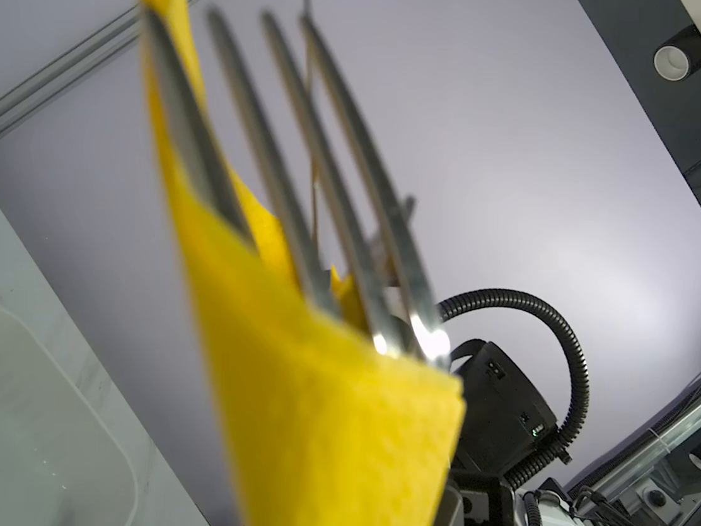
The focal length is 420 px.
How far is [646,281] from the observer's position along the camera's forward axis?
736mm

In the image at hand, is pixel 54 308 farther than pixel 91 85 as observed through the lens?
No

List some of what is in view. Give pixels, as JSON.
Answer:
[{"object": "fork", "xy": [331, 175]}, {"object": "napkin", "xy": [328, 456]}]

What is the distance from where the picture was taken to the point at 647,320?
2.433 ft

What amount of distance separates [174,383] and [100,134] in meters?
0.40

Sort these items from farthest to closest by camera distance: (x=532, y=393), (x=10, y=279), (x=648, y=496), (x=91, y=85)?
(x=648, y=496) → (x=91, y=85) → (x=10, y=279) → (x=532, y=393)

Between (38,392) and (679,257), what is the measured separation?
0.94m

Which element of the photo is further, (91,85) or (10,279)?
(91,85)

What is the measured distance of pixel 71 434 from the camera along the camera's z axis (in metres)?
0.44

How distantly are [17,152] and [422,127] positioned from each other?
0.65 m

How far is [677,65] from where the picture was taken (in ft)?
5.81

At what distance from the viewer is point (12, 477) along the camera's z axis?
1.327 feet

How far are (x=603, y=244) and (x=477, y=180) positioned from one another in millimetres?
240

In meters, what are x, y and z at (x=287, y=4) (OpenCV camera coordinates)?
(-0.104, -0.395, 0.674)

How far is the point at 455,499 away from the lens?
85mm

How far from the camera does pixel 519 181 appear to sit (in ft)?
2.34

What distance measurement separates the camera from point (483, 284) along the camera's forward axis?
724mm

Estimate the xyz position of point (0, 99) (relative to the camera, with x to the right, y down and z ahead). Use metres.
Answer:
(-0.538, -0.236, 0.638)
